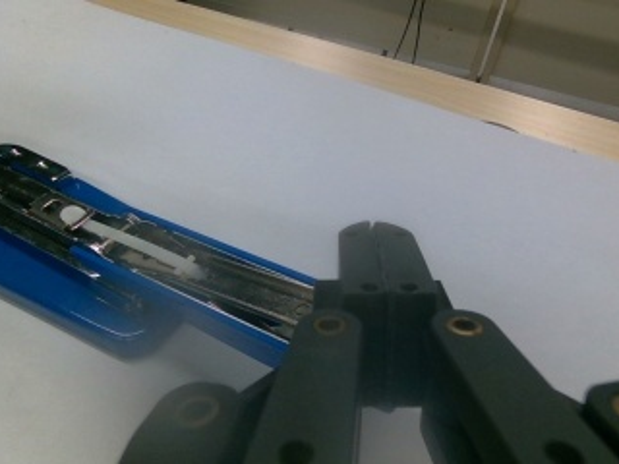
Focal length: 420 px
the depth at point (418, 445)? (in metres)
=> 0.129 meters
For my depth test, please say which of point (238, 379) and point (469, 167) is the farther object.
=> Point (469, 167)
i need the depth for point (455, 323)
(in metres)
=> 0.066 meters
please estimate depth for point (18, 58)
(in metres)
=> 0.297 meters
